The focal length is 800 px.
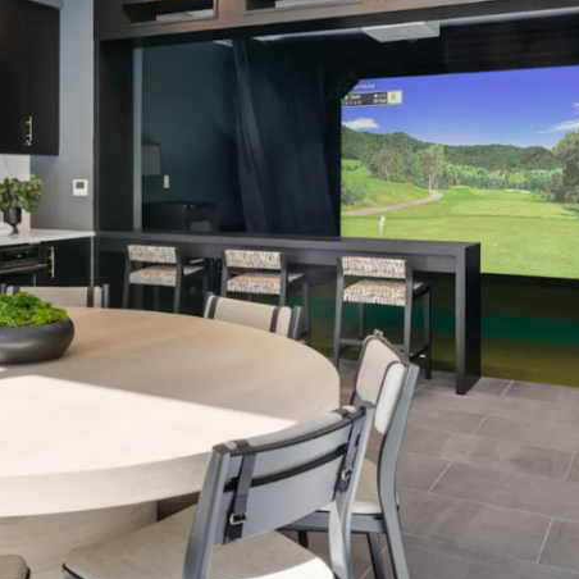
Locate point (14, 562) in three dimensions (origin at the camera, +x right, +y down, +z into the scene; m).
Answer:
(-0.55, 0.54, 1.61)

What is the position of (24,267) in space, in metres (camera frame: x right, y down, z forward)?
(-1.78, -0.15, 5.25)

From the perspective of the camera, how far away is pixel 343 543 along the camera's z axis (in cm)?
166

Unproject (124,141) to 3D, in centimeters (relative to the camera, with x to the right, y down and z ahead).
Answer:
(-128, -115, 606)

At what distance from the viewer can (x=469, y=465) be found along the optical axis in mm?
3657

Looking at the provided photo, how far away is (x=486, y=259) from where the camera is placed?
9345mm

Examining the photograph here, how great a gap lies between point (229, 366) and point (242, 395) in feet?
0.92

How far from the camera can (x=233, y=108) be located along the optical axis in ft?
29.2

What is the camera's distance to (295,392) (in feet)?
6.34

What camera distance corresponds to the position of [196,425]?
1644mm

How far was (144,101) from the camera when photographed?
6.98 metres

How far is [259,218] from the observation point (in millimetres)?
8453

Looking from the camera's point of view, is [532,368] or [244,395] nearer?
[244,395]

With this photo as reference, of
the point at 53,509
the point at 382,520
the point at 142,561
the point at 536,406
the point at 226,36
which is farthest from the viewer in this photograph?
the point at 226,36

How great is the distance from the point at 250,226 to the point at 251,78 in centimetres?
159

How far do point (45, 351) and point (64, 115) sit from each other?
4.16 metres

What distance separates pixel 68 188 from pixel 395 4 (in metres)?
2.78

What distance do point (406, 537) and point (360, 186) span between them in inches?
281

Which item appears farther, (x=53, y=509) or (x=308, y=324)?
(x=308, y=324)

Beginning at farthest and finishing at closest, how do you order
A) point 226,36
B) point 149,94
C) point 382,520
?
point 149,94 > point 226,36 > point 382,520

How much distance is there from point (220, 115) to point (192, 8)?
310 cm

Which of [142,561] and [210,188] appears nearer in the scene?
[142,561]

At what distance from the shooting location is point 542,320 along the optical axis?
24.4ft
